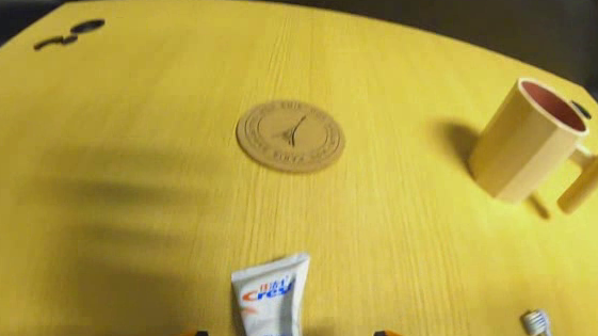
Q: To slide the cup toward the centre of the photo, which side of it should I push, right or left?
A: right
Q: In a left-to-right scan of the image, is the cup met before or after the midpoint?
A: after
